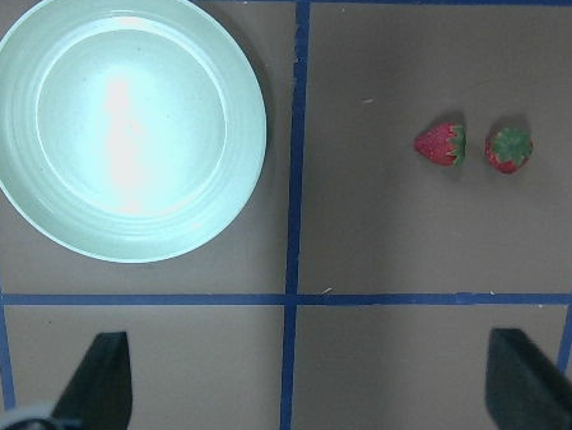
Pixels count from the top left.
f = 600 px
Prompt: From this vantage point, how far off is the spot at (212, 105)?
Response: 425 millimetres

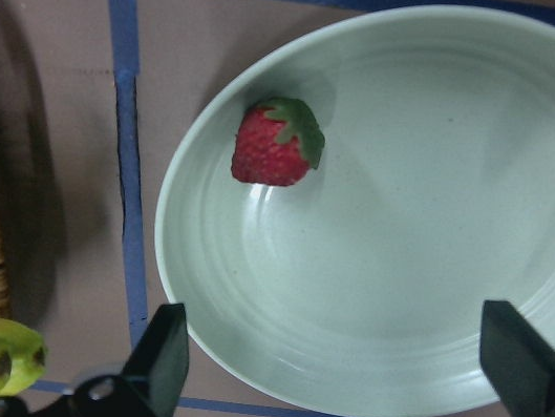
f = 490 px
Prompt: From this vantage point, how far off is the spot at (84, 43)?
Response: 177 millimetres

